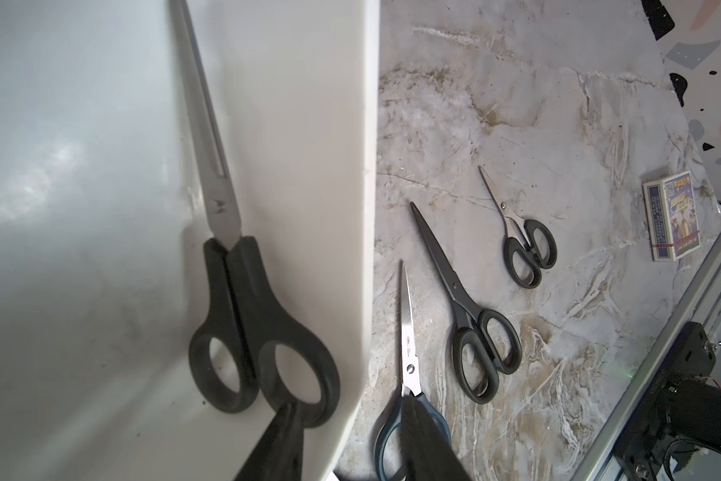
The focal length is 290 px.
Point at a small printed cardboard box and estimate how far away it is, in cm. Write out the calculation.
Location: (669, 193)
Edges: (666, 177), (678, 258)
Span in the image = sqrt((678 - 666)^2 + (258 - 177)^2) = 82 px
True span: about 8.7 cm
Depth = focal length * true span / span in the image = 290 * 8.7 / 82 = 30.8 cm
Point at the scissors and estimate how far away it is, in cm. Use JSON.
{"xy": [246, 320], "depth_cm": 10.5}
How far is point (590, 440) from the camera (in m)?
0.31
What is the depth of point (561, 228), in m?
0.29
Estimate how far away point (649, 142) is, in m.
0.35
